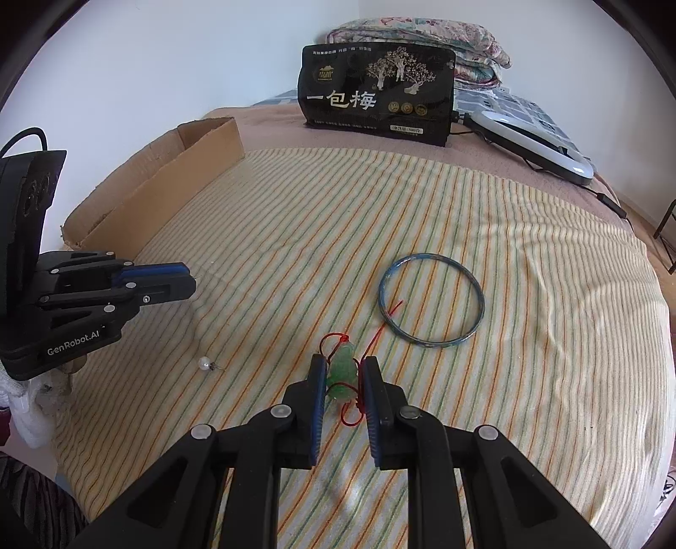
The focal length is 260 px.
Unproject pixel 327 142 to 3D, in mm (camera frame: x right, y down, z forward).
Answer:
(-16, -208, 313)

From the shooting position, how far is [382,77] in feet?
0.869

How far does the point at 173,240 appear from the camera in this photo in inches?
8.66

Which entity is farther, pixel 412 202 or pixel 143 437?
pixel 412 202

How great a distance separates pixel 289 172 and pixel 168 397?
250 millimetres

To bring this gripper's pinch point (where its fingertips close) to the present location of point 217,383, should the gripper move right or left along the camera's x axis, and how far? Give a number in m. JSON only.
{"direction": "left", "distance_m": 0.074}

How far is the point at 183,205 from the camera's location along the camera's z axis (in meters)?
0.253

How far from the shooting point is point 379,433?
0.072 meters

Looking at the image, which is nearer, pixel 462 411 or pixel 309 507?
pixel 309 507

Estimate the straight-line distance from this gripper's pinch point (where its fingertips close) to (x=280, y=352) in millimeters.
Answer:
40

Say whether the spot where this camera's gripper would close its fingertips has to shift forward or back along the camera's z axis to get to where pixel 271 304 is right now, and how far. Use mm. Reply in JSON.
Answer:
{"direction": "forward", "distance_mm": 37}

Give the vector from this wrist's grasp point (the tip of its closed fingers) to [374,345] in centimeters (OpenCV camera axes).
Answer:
(1.9, -0.8, 1.5)

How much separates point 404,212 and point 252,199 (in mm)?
149

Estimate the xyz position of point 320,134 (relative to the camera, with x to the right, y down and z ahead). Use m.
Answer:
(-0.030, -0.241, 0.338)

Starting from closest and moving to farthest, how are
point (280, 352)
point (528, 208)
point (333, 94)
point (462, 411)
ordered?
point (462, 411) < point (280, 352) < point (528, 208) < point (333, 94)

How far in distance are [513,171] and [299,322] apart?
1.079ft

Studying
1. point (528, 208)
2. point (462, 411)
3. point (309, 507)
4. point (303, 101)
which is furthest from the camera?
point (303, 101)

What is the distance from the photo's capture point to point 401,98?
0.272 meters

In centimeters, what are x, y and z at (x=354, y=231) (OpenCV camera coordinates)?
(1.1, -4.9, 19.9)

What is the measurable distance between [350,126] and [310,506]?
43.1cm

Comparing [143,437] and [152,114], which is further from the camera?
[152,114]

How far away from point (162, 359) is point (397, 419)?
160 mm

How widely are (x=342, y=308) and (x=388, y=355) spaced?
1.61 inches

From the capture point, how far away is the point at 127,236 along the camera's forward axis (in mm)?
194

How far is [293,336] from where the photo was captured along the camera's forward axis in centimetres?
15.2

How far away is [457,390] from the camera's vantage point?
12.5cm

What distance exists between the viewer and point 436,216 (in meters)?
0.202
